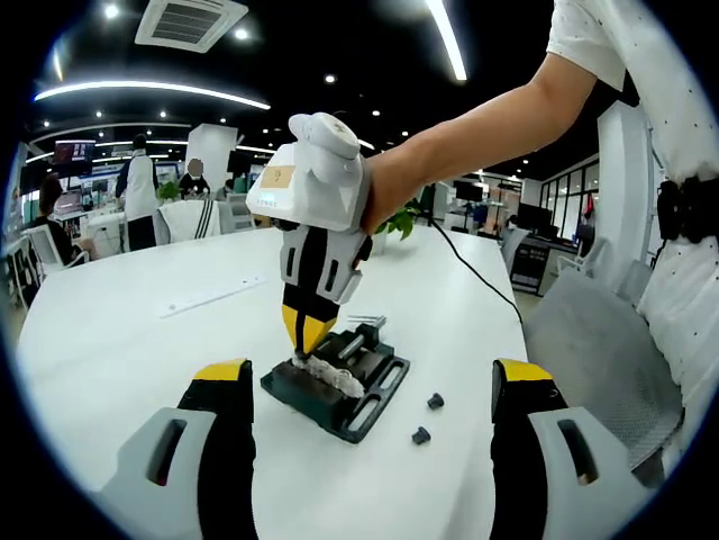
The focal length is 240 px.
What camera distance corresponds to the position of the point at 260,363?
27.7 centimetres

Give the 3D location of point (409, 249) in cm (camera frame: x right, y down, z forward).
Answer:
(18.4, -5.6, 105.7)

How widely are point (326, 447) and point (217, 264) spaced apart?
2.050ft

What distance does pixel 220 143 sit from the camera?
426.2 cm

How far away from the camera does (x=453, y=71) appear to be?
2.045 meters

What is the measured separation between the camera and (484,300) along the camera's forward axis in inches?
21.98

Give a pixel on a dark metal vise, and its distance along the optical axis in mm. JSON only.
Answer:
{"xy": [370, 395], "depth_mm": 245}

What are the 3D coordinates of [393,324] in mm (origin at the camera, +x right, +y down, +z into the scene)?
(46, 115, 424)

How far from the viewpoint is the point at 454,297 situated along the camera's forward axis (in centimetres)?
56.6

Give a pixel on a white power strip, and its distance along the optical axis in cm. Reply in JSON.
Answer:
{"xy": [214, 296], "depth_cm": 43.1}

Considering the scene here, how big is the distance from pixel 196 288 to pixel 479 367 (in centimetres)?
59.3

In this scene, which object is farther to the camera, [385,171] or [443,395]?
[443,395]

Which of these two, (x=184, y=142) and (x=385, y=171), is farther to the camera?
(x=184, y=142)

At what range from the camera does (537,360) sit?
308 millimetres

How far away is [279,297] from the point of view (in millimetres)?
475

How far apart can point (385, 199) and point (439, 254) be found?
2.836 ft

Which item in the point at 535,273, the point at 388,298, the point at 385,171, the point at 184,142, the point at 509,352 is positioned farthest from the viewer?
the point at 184,142

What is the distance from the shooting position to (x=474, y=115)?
180 millimetres

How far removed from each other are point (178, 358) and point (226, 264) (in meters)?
0.435
